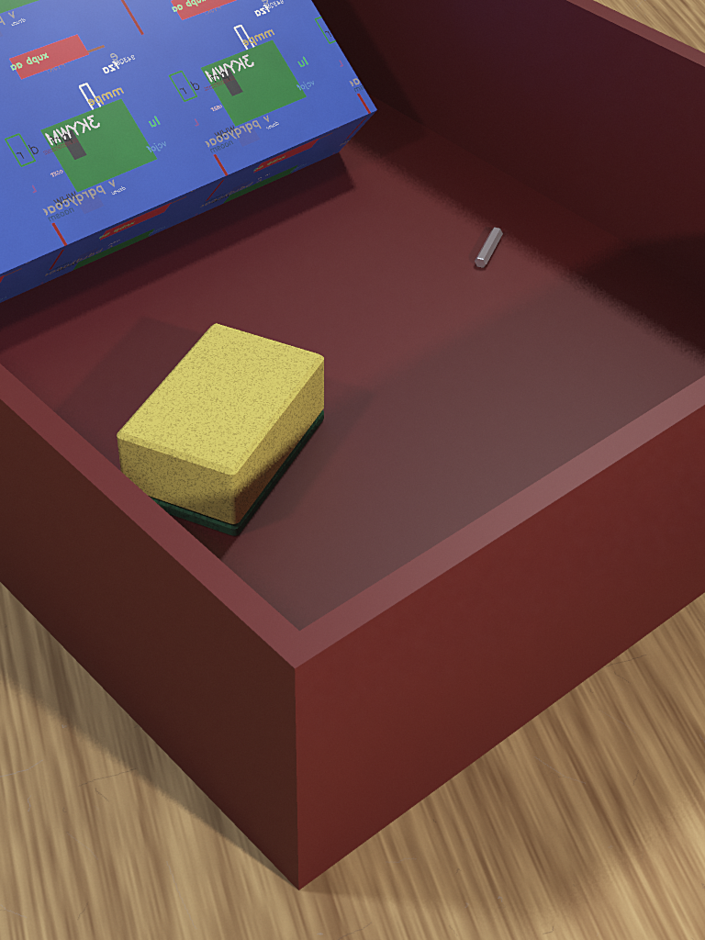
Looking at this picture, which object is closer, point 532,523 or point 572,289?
point 532,523

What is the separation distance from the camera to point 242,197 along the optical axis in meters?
0.886

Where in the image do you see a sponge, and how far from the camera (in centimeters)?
(224,427), 68.2 centimeters

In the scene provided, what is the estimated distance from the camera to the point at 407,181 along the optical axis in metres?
0.901

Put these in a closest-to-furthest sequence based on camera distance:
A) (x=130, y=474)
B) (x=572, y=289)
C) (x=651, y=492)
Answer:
(x=651, y=492) → (x=130, y=474) → (x=572, y=289)

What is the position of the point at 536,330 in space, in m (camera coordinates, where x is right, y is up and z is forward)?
(0.093, 0.070, 0.800)

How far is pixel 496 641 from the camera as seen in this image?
1.847ft

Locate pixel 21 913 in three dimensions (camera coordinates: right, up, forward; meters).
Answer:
(-0.115, -0.155, 0.554)

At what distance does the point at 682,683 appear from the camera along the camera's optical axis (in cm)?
63.4

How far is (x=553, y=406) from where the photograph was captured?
2.480 ft

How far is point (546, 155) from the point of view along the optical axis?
87.5 cm

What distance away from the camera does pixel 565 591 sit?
0.579m

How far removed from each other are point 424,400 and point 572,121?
7.71 inches

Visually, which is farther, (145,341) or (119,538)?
(145,341)

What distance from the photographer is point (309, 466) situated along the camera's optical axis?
722mm

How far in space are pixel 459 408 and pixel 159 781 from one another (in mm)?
247

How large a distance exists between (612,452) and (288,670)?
148 millimetres

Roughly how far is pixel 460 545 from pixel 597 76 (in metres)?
0.386
